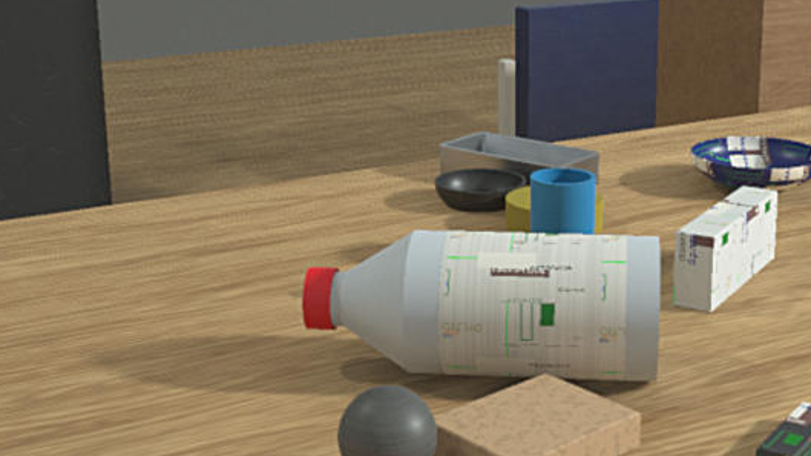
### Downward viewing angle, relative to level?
About 17 deg

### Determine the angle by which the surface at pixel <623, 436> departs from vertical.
About 0 deg

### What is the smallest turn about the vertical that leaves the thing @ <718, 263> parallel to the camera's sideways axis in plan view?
About 57 deg

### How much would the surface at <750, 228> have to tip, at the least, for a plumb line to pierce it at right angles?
About 90 deg

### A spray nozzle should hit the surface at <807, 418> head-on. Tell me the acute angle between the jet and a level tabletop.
About 90 deg

